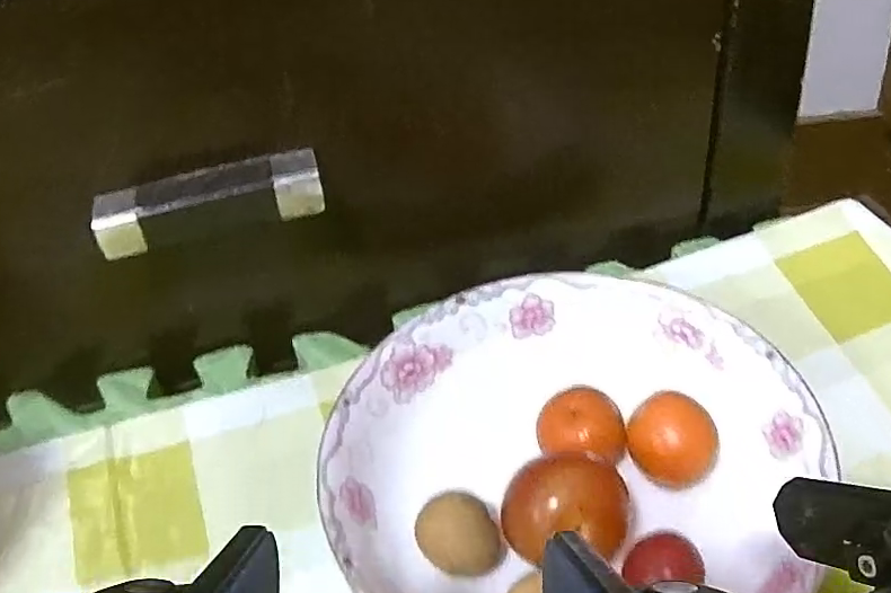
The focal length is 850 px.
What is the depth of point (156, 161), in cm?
31.1
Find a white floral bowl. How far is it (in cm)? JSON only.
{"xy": [440, 409], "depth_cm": 33.0}
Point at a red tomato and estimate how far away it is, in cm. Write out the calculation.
Location: (565, 490)
Opposite edges: (501, 513), (628, 502)
Size in pixels = √((628 − 501)² + (513 − 502)²) = 127 px
Physical size ≈ 4.2 cm
Depth = focal length × physical size / size in pixels = 850 × 4.2 / 127 = 28.1 cm
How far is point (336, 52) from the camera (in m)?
0.301
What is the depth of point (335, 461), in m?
0.295
